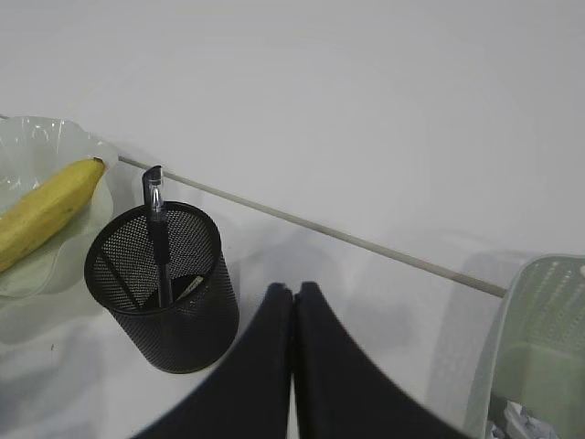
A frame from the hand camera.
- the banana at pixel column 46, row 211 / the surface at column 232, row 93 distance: 25.3 centimeters
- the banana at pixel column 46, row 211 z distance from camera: 39.0 centimeters
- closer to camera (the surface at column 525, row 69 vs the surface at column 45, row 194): the surface at column 45, row 194
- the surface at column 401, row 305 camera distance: 36.2 centimeters
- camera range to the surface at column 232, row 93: 54.8 centimeters
